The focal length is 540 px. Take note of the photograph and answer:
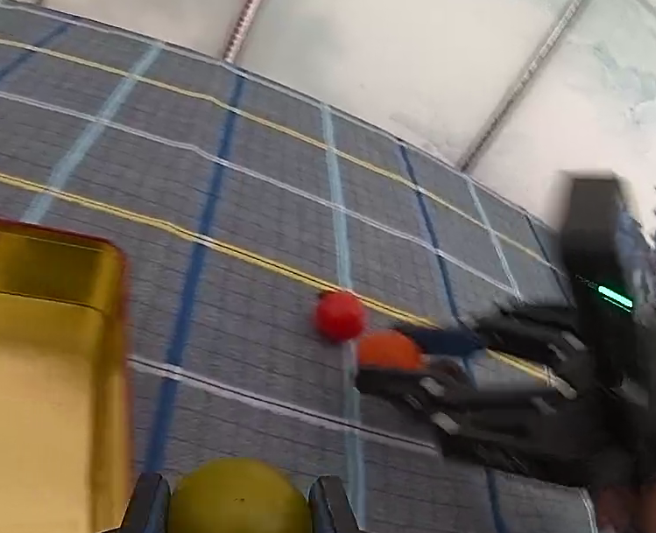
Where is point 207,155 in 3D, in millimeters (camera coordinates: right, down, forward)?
(-95, -91, 422)

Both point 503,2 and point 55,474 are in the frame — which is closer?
point 55,474

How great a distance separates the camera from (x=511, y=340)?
28.2cm

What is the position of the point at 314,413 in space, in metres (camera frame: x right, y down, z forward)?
(-0.006, 0.079, 0.282)

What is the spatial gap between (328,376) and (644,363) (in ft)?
0.59

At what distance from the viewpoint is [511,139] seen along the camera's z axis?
1005 millimetres

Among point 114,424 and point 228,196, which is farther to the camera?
point 228,196

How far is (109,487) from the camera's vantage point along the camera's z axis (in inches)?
7.04

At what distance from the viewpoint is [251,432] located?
0.25 metres

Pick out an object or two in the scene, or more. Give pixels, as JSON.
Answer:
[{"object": "tin", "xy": [110, 369]}]

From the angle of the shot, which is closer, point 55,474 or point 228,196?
point 55,474

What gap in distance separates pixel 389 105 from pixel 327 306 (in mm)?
743

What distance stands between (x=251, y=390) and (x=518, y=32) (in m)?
0.88

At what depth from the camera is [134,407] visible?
231mm

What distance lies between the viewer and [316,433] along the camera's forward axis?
0.27 m

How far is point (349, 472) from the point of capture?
0.869 ft

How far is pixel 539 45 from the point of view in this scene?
892 millimetres

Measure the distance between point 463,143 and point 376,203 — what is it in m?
0.60
